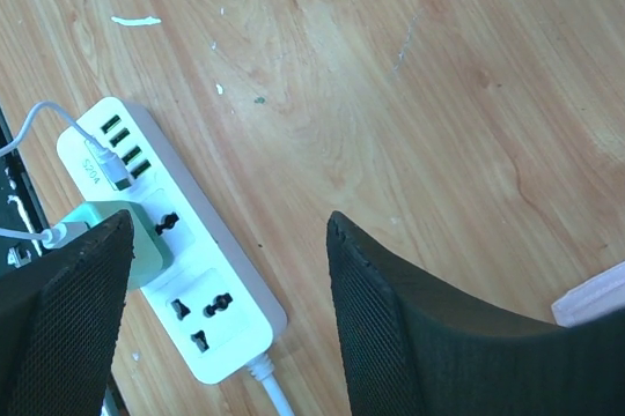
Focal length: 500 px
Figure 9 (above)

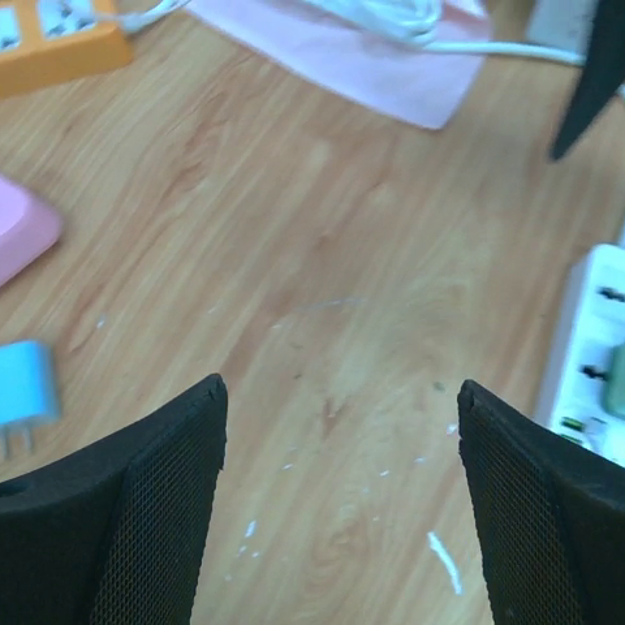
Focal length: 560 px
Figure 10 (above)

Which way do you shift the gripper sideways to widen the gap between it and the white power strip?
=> left
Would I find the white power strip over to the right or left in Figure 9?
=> left
